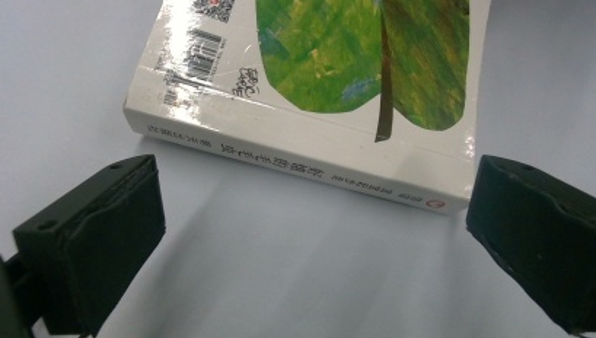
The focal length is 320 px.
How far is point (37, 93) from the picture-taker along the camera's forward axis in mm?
131

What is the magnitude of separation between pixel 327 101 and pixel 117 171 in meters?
0.073

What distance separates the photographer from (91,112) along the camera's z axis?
130 mm

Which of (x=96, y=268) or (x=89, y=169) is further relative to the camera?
(x=89, y=169)

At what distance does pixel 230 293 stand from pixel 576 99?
0.188m

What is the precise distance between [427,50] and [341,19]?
0.122 ft

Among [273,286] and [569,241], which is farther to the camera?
[273,286]

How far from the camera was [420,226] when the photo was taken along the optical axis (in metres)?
0.123

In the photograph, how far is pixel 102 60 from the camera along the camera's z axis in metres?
0.142

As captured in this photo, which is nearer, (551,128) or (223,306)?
(223,306)

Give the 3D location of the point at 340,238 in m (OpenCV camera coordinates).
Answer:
(0.016, 0.026, 0.118)

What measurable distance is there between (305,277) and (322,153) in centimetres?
4.4

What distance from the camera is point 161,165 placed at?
0.406 ft

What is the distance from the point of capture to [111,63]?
5.58 inches

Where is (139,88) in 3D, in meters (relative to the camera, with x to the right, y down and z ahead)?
(-0.055, -0.028, 0.109)

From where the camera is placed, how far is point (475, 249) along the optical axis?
12.1 centimetres

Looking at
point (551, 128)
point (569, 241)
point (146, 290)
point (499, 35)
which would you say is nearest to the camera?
point (569, 241)

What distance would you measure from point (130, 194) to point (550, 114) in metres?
0.184

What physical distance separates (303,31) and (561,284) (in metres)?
0.109

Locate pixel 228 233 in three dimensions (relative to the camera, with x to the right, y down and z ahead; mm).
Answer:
(-26, 24, 115)

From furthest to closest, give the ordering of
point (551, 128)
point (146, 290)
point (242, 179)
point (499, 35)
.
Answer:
1. point (499, 35)
2. point (551, 128)
3. point (242, 179)
4. point (146, 290)

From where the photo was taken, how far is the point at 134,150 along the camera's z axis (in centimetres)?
12.5

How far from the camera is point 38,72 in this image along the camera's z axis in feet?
0.446
